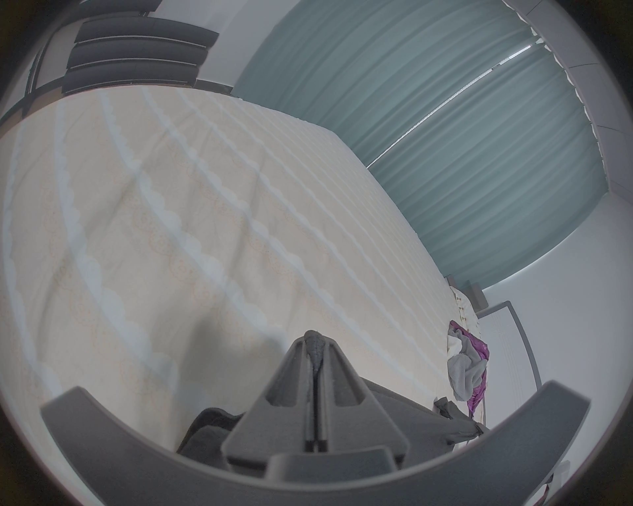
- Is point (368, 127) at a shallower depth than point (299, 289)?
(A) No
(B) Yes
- (A)
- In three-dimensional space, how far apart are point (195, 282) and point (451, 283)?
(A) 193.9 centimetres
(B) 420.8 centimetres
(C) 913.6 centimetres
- (A)
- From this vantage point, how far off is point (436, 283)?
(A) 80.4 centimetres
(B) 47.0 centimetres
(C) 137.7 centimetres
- (A)
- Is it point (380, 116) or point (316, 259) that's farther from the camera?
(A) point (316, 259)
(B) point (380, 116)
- (B)
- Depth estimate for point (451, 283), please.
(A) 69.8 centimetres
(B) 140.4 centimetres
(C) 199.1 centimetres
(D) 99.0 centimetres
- (B)
